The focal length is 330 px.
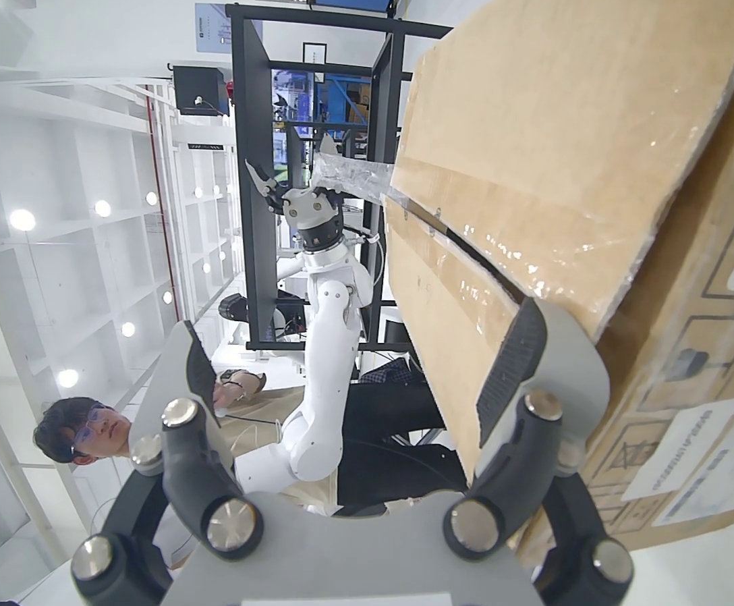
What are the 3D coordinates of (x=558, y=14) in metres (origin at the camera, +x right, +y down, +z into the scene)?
(0.070, -0.105, 0.106)

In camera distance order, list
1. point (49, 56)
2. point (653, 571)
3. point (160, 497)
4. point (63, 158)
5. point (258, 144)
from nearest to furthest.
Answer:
point (160, 497), point (653, 571), point (258, 144), point (49, 56), point (63, 158)

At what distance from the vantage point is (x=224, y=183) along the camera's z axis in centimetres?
526.2

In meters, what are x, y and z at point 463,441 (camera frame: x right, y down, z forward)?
(0.050, 0.075, 0.175)

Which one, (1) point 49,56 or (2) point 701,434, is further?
(1) point 49,56

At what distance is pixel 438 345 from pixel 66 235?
4931 millimetres

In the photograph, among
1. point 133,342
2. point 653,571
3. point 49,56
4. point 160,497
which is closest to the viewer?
point 160,497

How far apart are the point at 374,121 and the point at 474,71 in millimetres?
852

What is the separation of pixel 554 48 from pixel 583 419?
0.402 ft

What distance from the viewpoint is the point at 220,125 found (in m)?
4.304

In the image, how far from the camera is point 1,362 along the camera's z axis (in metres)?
2.819

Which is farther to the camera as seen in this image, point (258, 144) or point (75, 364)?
point (75, 364)

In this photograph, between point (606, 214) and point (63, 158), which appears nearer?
point (606, 214)

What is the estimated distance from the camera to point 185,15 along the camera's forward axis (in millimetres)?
2814

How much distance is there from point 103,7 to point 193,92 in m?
1.215

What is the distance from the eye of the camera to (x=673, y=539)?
0.147 metres

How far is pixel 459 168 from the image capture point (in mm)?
176

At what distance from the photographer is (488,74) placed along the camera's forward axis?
0.488ft

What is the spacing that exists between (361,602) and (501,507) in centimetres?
3.0

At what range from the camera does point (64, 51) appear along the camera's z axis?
2.746m

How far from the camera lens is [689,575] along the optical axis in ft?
0.675

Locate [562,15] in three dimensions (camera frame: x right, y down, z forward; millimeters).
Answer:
(70, -103, 105)

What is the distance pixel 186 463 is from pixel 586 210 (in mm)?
119
